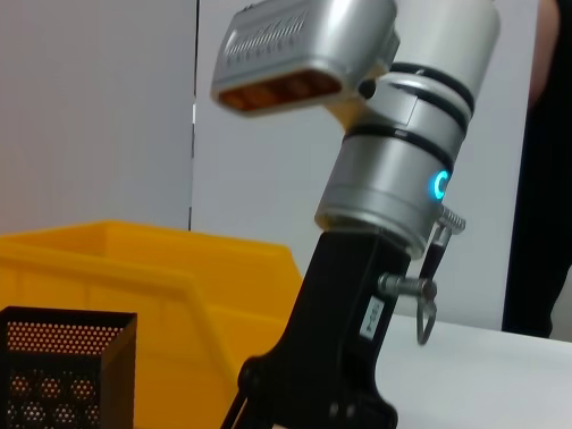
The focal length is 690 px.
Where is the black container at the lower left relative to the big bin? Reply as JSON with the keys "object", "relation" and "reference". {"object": "black container", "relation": "in front of", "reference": "yellow bin"}
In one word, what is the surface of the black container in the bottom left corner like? Perforated
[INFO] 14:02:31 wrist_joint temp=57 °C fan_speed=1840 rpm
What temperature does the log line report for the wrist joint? 57 °C
The pen holder @ (35, 406) is less than 0.8 m from camera, true? Write 1 for yes and 0 for no. 1
Which object, the spot at (85, 375) or the spot at (175, 245), has more distance to the camera? the spot at (175, 245)
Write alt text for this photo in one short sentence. A silver and black robot arm stands near a large plastic bin, with a pale wall behind.
Report the point-to-point distance between the spot at (42, 195) and the pen holder @ (35, 406). 0.38 m
